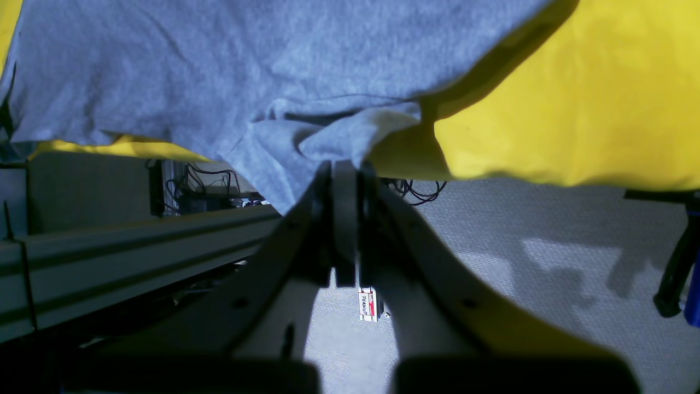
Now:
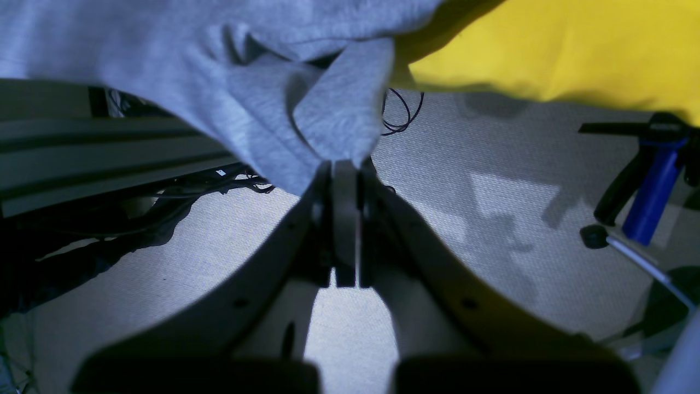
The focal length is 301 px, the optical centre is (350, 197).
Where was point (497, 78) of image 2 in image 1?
[512, 166]
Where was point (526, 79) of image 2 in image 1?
[543, 166]
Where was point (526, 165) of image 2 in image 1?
[575, 227]
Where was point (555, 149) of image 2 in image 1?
[605, 208]
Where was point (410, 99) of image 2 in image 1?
hidden
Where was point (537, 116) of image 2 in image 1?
hidden
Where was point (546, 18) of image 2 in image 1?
[552, 107]
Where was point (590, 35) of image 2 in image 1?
[604, 119]
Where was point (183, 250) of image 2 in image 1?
hidden
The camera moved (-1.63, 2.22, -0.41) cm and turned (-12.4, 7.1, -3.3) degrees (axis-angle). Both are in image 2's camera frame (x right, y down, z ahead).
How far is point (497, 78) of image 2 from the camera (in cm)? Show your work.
Match in image 1: (512, 166)
Lens distortion: small
With the camera's turn undone = (512, 166) rotated by (12.4, -7.1, 3.3) degrees = (476, 110)
Parallax in y = 110 − 78 = 32 px
Pixels from centre = 110 − 197 = -87 px
Depth = (focal length × move down − pixels from centre × move ahead) / parallax = (301 × 2.22 − (-87) × (-0.41)) / 32 = (668.22 − 35.67) / 32 = 632.55 / 32 = 19.8 cm
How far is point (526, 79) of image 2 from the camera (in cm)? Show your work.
Match in image 1: (543, 166)
Lens distortion: small
With the camera's turn undone = (543, 166) rotated by (12.4, -7.1, 3.3) degrees = (504, 112)
Parallax in y = 112 − 79 = 33 px
Pixels from centre = 112 − 197 = -85 px
Depth = (focal length × move down − pixels from centre × move ahead) / parallax = (301 × 2.22 − (-85) × (-0.41)) / 33 = (668.22 − 34.85) / 33 = 633.37 / 33 = 19.2 cm
